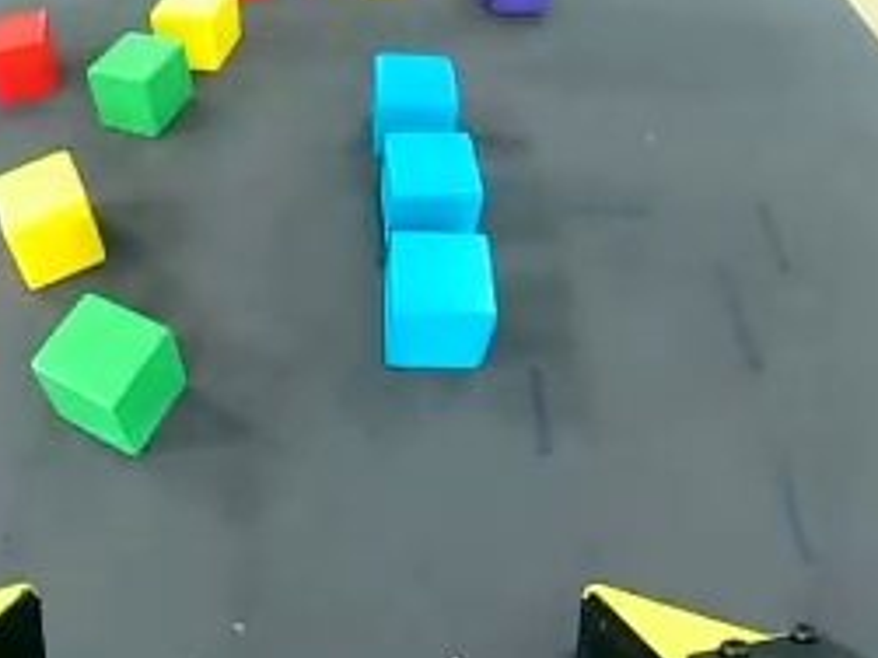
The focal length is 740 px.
- If this image were projected onto a thin screen and watched from in front of the screen, would the small yellow cube near (47, 215) appear to the left or right of the blue cube near (435, 274)?
= left
- In this photo, which way should my eyes move to go from the small yellow cube near (47, 215) to the blue cube near (435, 274), left or right?
= right
